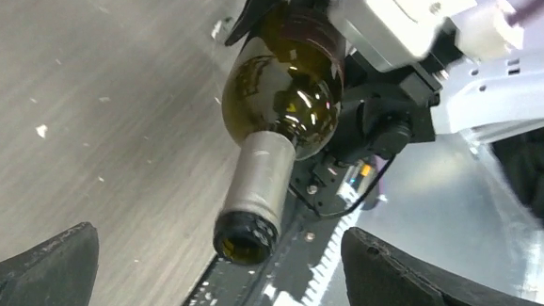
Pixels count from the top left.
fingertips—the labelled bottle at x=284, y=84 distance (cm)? 10.8 centimetres
